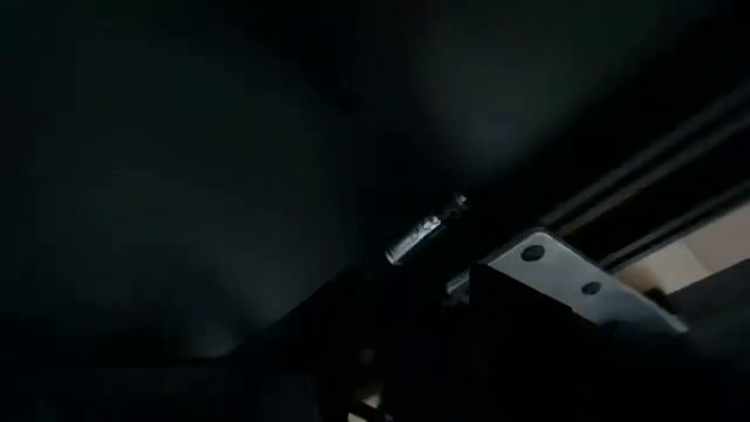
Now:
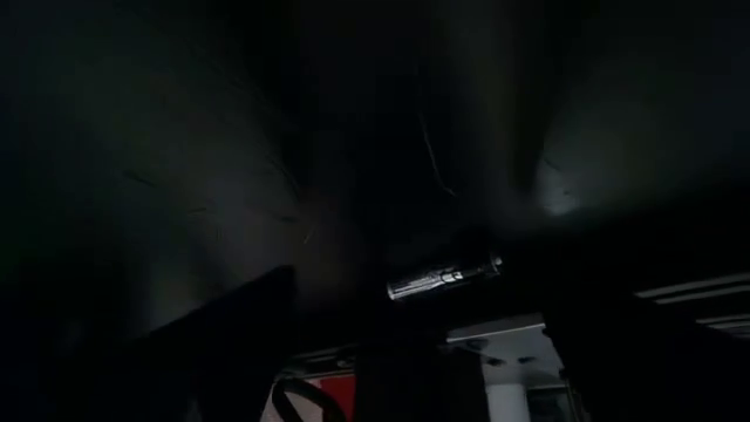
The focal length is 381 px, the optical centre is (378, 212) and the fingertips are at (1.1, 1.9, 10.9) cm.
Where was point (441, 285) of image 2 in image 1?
[425, 235]
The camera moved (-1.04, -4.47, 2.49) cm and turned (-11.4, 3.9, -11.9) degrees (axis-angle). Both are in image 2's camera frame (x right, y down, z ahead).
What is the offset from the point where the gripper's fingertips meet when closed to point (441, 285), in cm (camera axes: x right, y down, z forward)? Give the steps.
In image 1: (425, 235)
Lens distortion: small
Corrected for the turn = (425, 235) rotated by (11.4, -3.9, 11.9) degrees = (401, 166)
Shift in y = 166 - 285 = -119 px
Pixels from centre = 166 - 212 = -46 px
Depth = (focal length × move down - pixels from centre × move ahead) / shift = (381 × (-4.47) - (-46) × 2.49) / (-119) = (-1703.07 - (-114.54)) / (-119) = -1588.53 / (-119) = 13.3 cm
Right of the camera = (x - centre x) × depth / focal length = (441 - 378) × 13.3 / 381 = 2.2 cm
Down from the camera = (y - centre y) × depth / focal length = (285 - 212) × 13.3 / 381 = 2.5 cm
Offset = (right, down, depth) - fingertips = (2.2, 2.5, 13.3) - (1.1, 1.9, 10.9) = (1.1, 0.6, 2.4) cm
If I closed now, would that point be between the fingertips? no
